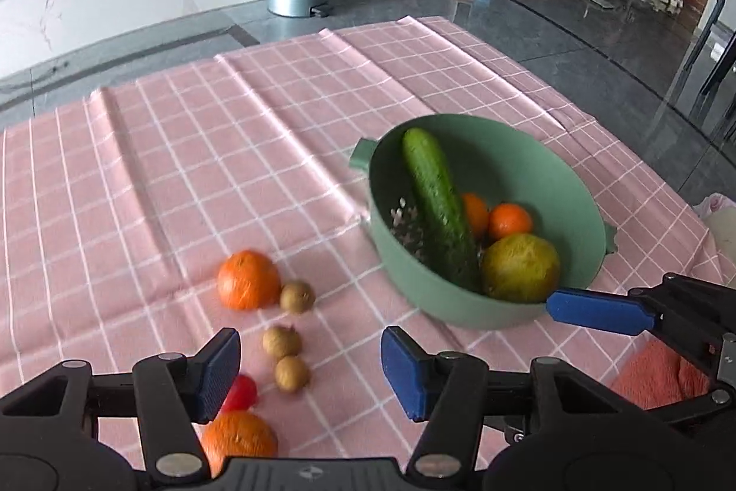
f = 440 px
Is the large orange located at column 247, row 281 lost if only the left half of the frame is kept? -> no
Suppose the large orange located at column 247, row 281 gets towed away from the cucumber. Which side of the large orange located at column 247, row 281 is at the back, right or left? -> right
